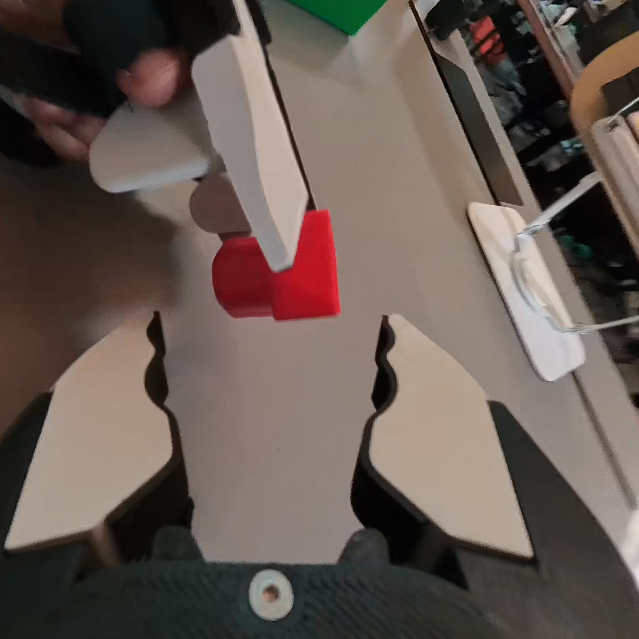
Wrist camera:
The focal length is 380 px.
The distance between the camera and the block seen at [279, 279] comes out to 111 millimetres.
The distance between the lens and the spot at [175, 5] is 93 millimetres.
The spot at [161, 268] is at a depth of 192 millimetres.
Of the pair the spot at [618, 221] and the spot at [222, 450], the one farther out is the spot at [618, 221].
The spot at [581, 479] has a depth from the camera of 419 millimetres.
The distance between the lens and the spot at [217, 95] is 93 millimetres.
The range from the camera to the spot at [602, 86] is 383 millimetres.
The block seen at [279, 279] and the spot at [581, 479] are 449 millimetres apart.
